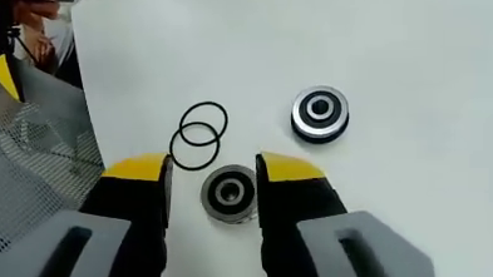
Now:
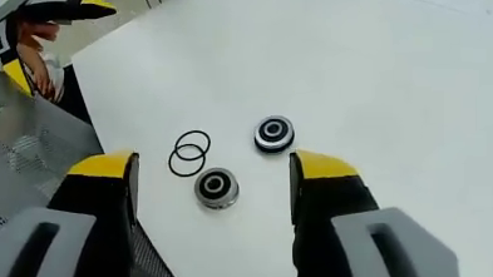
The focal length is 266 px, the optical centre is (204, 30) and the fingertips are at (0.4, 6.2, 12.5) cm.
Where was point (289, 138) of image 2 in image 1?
[341, 123]
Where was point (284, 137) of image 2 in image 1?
[335, 121]
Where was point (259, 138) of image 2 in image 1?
[298, 120]
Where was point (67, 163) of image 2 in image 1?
[60, 141]
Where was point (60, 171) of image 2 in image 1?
[53, 150]
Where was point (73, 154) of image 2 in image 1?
[65, 129]
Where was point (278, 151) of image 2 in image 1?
[324, 141]
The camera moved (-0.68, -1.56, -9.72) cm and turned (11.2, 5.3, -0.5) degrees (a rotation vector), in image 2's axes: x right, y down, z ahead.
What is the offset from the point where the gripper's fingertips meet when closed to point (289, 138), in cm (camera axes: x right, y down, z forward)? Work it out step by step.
Same point in image 1: (341, 123)
Lens distortion: large, but it has little effect on this depth
With the camera's turn undone = (341, 123) rotated by (-11.2, -5.3, 0.5) degrees = (321, 182)
Shift in y = 182 - 138 = 44 px
Pixels from centre = 182 - 30 = 152 px
Depth = (focal length * move down - pixels from centre * move ahead) / shift = (266 * (-1.56) - 152 * (-9.72)) / 44 = (-414.96 - (-1477.44)) / 44 = 1062.48 / 44 = 24.1 cm
Right of the camera ≈ 8.5 cm
Down from the camera ≈ 10.8 cm
From the fingertips = (right, down, depth) - fingertips = (8.5, 10.8, 24.1) - (0.4, 6.2, 12.5) = (8.1, 4.6, 11.6) cm
Would the fingertips close on that exact spot? no
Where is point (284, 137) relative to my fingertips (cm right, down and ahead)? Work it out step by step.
Same point in image 1: (335, 121)
Lens distortion: large, but it has little effect on this depth
With the camera's turn undone = (335, 121) rotated by (-11.2, -5.3, 0.5) degrees = (315, 180)
Shift in y = 180 - 137 = 43 px
Pixels from centre = 180 - 30 = 150 px
Depth = (focal length * move down - pixels from centre * move ahead) / shift = (266 * (-1.56) - 150 * (-9.72)) / 43 = (-414.96 - (-1458)) / 43 = 1043.04 / 43 = 24.3 cm
Right of the camera ≈ 8.0 cm
Down from the camera ≈ 10.7 cm
From the fingertips = (right, down, depth) - fingertips = (8.0, 10.7, 24.3) - (0.4, 6.2, 12.5) = (7.6, 4.5, 11.8) cm
Would the fingertips close on that exact spot? no
